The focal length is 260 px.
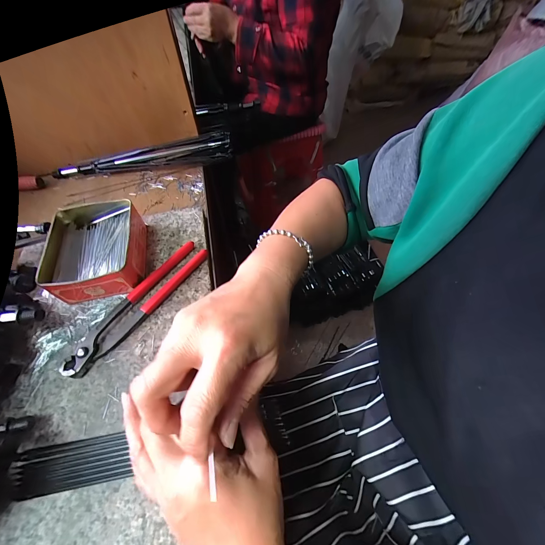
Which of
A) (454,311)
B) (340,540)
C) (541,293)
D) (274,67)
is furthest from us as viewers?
(274,67)

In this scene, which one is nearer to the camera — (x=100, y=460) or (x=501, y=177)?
(x=501, y=177)

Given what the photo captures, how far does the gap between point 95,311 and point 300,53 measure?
0.681 meters

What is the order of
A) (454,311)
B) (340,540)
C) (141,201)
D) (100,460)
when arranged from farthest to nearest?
(141,201), (340,540), (100,460), (454,311)

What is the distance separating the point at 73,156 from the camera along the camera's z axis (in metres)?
0.468

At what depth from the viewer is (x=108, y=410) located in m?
0.261

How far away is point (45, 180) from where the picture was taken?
47.3 centimetres

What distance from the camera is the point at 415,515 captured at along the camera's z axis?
0.280 meters

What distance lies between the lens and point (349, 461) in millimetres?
338

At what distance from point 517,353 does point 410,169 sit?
6.54 inches

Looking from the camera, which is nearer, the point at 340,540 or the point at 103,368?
the point at 103,368

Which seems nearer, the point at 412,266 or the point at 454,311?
the point at 454,311

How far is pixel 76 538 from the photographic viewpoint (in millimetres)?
213

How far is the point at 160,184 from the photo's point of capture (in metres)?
0.468

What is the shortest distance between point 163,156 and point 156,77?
11.1cm

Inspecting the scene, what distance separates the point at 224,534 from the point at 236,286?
0.149 metres

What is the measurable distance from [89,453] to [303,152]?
1130mm

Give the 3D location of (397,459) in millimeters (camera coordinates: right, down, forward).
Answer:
(146, 217, 306)

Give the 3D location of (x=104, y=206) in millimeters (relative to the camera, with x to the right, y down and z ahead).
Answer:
(-222, -87, 347)

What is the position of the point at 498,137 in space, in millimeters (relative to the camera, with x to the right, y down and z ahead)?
(159, -95, 185)

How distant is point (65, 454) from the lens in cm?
24.2

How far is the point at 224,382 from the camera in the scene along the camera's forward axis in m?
0.145

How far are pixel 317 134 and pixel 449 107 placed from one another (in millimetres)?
903
